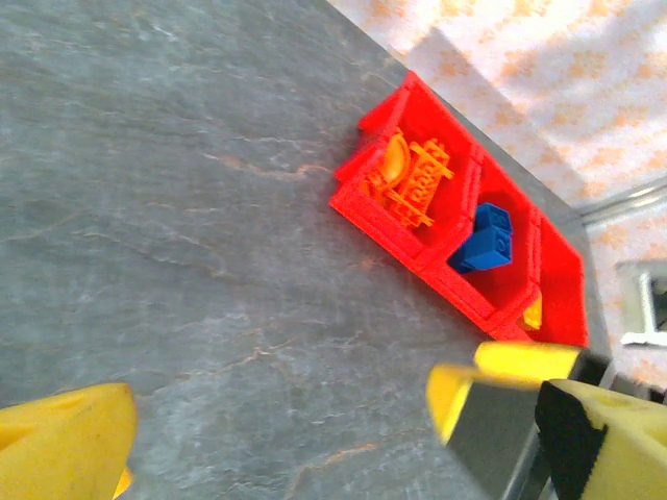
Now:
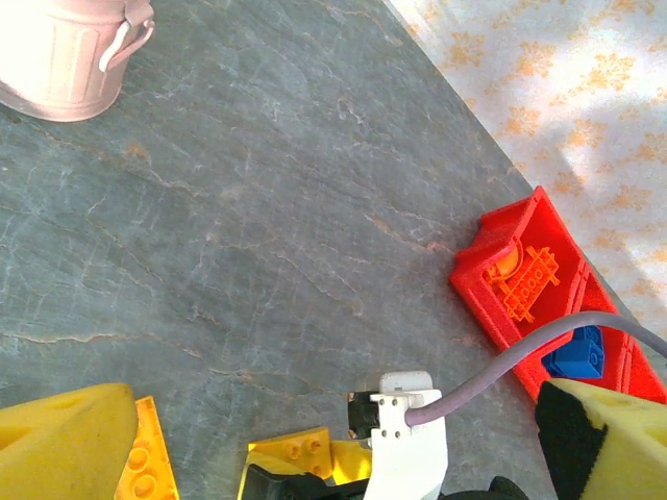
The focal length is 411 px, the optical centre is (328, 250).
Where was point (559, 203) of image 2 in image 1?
[449, 87]
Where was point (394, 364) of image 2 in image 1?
[279, 315]
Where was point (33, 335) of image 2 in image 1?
out of view
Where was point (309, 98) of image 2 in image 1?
[87, 20]
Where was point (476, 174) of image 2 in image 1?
[346, 74]
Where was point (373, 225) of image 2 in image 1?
[218, 163]
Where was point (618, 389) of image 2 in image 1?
[530, 272]
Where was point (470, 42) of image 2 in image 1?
out of view
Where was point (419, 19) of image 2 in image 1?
out of view
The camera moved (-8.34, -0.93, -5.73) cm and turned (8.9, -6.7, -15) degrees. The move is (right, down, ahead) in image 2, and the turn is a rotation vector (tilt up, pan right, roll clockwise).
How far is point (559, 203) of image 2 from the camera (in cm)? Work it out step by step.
Match in image 1: (449, 87)
Lens distortion: small
Without the rotation = (449, 87) rotated by (-8.9, 6.7, 15) degrees = (527, 193)
Parallax in x = 527 − 559 = -32 px
Pixels from centre = 527 − 328 = 199 px
Depth = (focal length × move right − pixels from centre × move ahead) ÷ parallax = (411 × (-8.34) − 199 × (-5.73)) ÷ (-32) = (-3427.74 − (-1140.27)) ÷ (-32) = -2287.47 ÷ (-32) = 71.5 cm
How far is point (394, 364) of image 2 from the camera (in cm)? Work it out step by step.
Match in image 1: (279, 315)
Lens distortion: small
Without the rotation = (279, 315) rotated by (-8.9, 6.7, 15) degrees = (302, 372)
Parallax in x = 302 − 394 = -92 px
Pixels from centre = 302 − 328 = -26 px
Depth = (focal length × move right − pixels from centre × move ahead) ÷ parallax = (411 × (-8.34) − (-26) × (-5.73)) ÷ (-92) = (-3427.74 − 148.98) ÷ (-92) = -3576.72 ÷ (-92) = 38.9 cm
